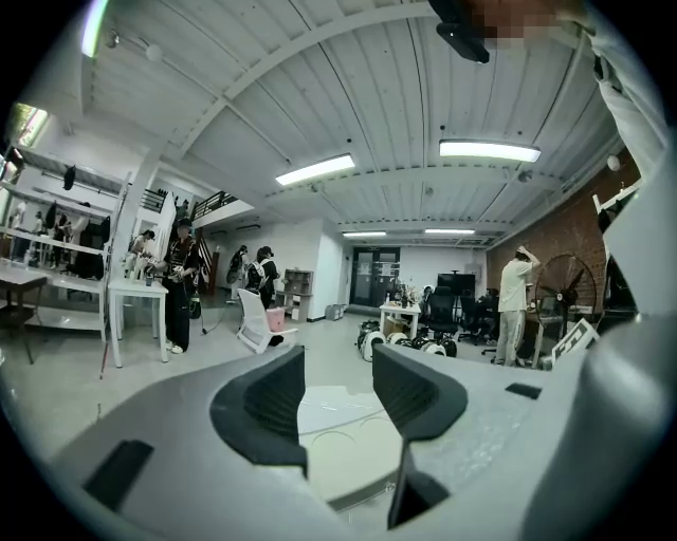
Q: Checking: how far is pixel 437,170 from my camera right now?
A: 208.0 centimeters.
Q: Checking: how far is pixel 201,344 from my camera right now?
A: 164.4 centimeters.
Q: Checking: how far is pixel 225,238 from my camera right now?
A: 566.8 centimeters.
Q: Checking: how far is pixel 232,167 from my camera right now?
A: 235.0 centimeters.
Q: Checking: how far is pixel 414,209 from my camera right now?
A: 353.6 centimeters.
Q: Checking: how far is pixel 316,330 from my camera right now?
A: 336.8 centimeters.
